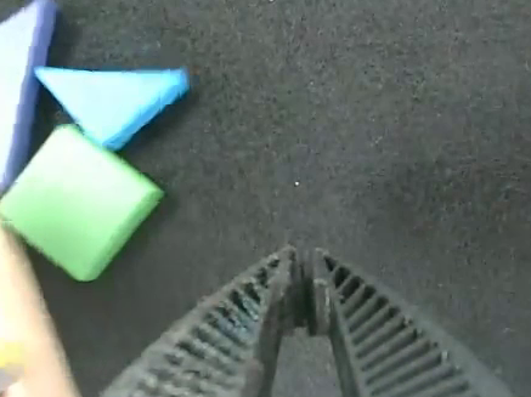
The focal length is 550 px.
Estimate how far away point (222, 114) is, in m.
0.182
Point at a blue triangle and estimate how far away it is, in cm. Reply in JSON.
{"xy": [118, 98], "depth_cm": 17.9}
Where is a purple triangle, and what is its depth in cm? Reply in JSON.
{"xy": [9, 92], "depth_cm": 18.2}
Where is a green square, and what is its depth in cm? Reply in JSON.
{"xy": [82, 202], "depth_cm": 17.4}
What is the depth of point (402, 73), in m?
0.181
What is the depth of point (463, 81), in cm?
18.0
